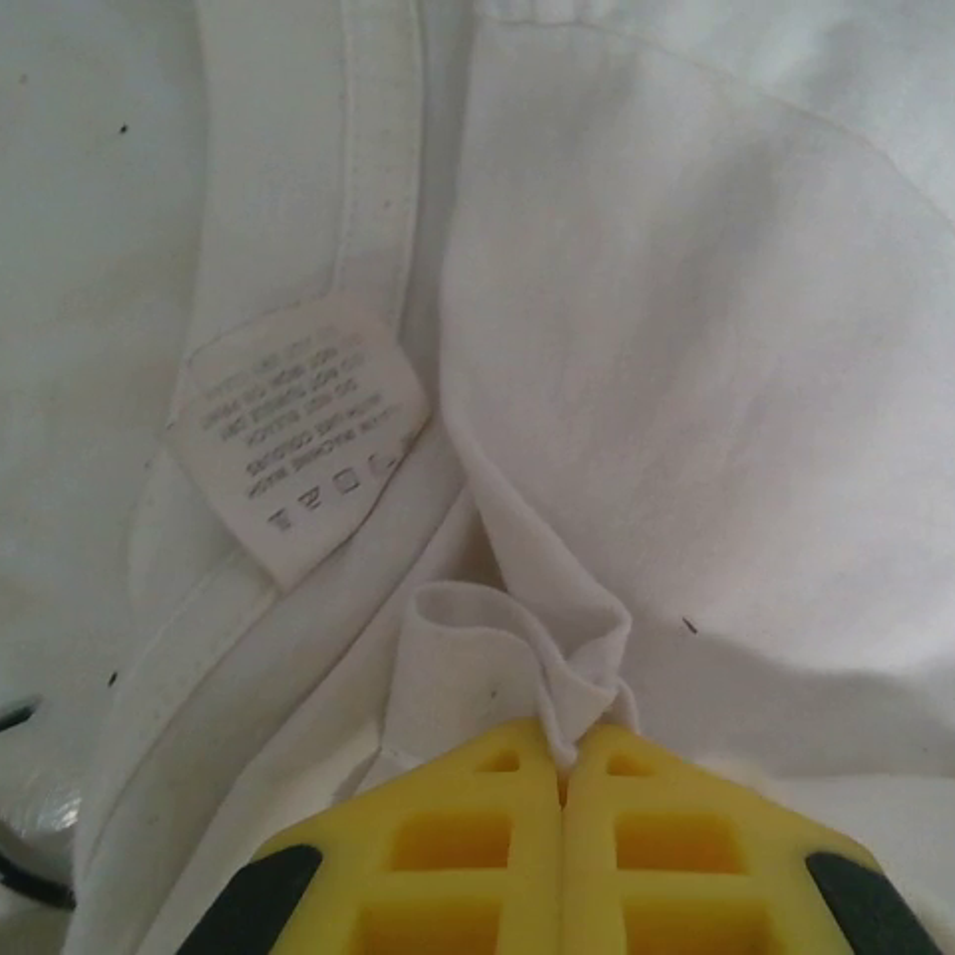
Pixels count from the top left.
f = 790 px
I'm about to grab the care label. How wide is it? Around 1.4 in.
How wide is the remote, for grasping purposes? I can't find the remote in this picture.
